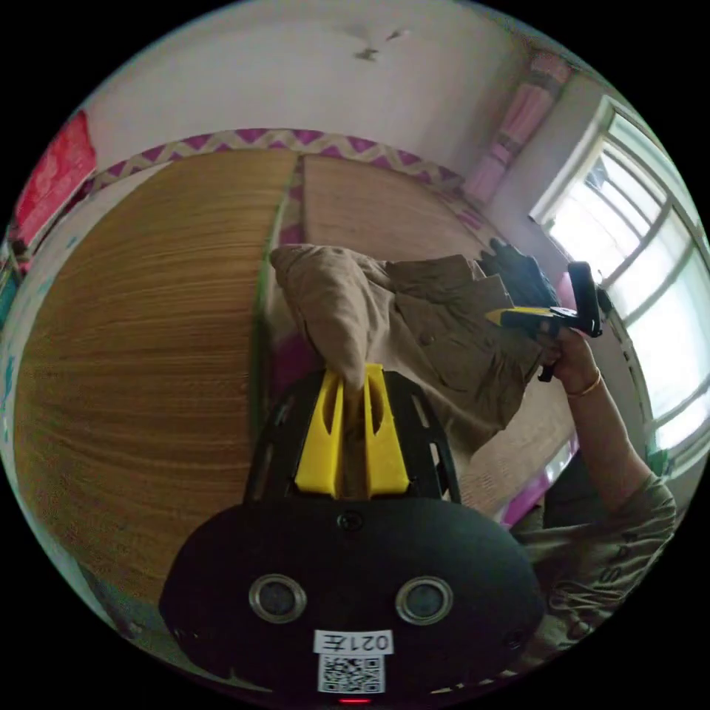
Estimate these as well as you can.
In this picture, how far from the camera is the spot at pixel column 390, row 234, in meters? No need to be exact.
0.70

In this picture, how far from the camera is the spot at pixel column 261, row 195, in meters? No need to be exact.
0.60

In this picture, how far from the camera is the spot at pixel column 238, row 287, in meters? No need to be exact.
0.38

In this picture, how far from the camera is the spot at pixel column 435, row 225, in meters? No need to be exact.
0.93

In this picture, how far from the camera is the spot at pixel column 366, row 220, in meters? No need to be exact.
0.71

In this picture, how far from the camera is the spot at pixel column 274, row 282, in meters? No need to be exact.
0.41

